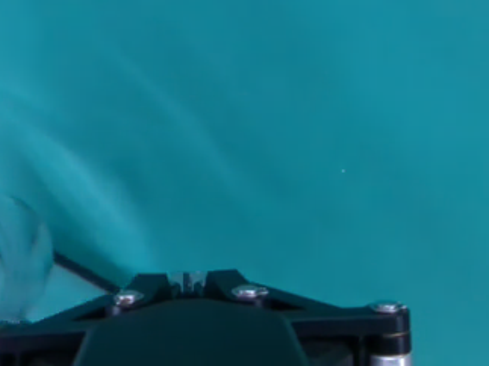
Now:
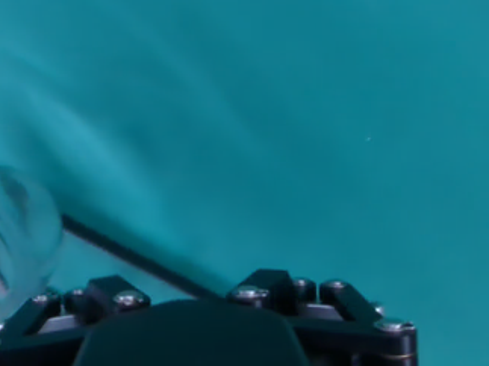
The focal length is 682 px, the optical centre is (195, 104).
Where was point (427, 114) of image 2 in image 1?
[373, 169]
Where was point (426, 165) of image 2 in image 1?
[372, 218]
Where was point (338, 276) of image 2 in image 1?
hidden
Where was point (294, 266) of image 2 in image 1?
hidden
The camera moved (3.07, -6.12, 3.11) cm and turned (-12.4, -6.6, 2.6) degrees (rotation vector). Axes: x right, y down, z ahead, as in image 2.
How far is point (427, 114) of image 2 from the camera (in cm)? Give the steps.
Same point in image 1: (373, 169)
Lens distortion: small
Without the rotation = (373, 169) rotated by (12.4, 6.6, -2.6) degrees = (461, 10)
Shift in y = 10 - 114 = -104 px
Pixels from centre = 10 - 104 = -94 px
Depth = (focal length · move down - pixels from centre · move ahead) / shift = (682 · (-6.12) - (-94) · 3.11) / (-104) = (-4173.84 - (-292.34)) / (-104) = -3881.5 / (-104) = 37.3 cm
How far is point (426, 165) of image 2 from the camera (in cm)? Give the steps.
Same point in image 1: (372, 218)
Lens distortion: small
Without the rotation = (372, 218) rotated by (12.4, 6.6, -2.6) degrees = (458, 61)
Shift in y = 61 - 165 = -104 px
Pixels from centre = 61 - 104 = -43 px
Depth = (focal length · move down - pixels from centre · move ahead) / shift = (682 · (-6.12) - (-43) · 3.11) / (-104) = (-4173.84 - (-133.73)) / (-104) = -4040.11 / (-104) = 38.8 cm
